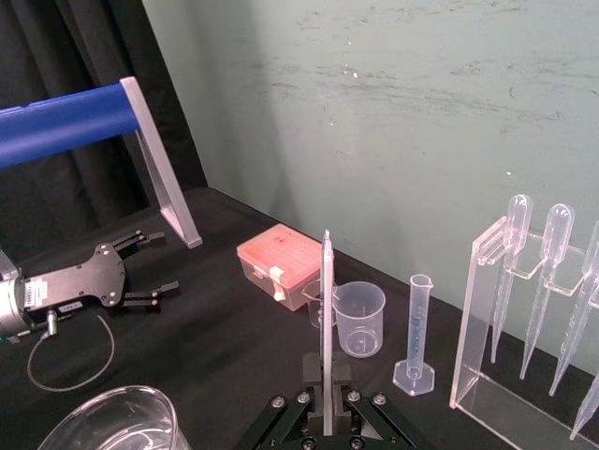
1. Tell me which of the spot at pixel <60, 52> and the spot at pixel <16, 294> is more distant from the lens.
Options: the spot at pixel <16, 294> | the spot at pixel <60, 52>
the spot at pixel <60, 52>
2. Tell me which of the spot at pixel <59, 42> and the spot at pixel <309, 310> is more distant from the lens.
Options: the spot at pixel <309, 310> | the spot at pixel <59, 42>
the spot at pixel <59, 42>
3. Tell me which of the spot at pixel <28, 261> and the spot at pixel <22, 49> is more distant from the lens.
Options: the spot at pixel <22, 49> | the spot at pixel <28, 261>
the spot at pixel <22, 49>
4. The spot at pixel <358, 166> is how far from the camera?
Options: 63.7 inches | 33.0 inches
33.0 inches
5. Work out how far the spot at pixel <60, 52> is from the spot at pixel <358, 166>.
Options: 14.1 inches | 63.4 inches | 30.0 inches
30.0 inches
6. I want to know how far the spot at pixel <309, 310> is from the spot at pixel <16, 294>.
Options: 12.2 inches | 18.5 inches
12.2 inches
